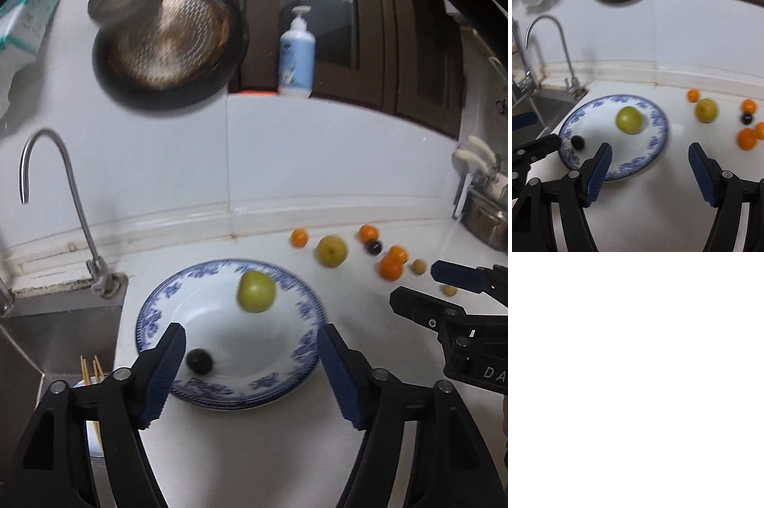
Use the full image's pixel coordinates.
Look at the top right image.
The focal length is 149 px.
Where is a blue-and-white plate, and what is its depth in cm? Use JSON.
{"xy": [660, 132], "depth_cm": 26.2}
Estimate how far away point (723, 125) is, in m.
0.278
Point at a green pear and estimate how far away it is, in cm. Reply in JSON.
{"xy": [629, 119], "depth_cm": 25.2}
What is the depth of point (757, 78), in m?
0.322
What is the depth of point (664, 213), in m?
0.158
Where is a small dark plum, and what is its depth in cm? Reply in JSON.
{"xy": [577, 142], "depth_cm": 23.5}
